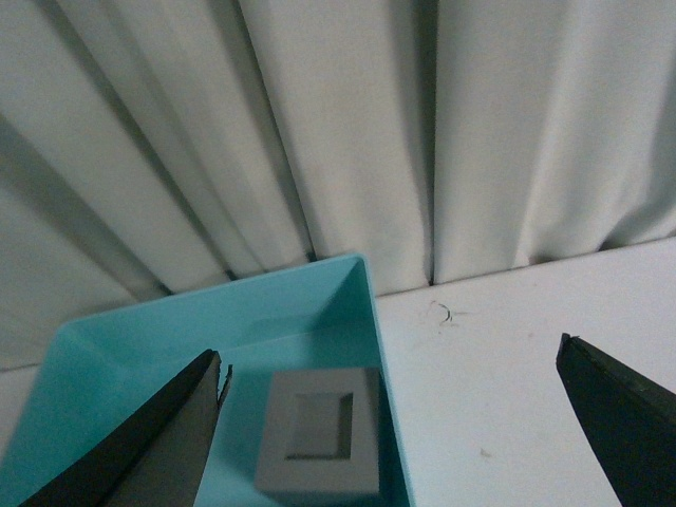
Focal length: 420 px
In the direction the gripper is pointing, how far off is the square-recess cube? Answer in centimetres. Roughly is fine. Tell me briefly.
Approx. 13 cm.
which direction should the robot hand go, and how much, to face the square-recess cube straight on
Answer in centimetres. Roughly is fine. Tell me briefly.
2 cm left and 19 cm down, roughly.
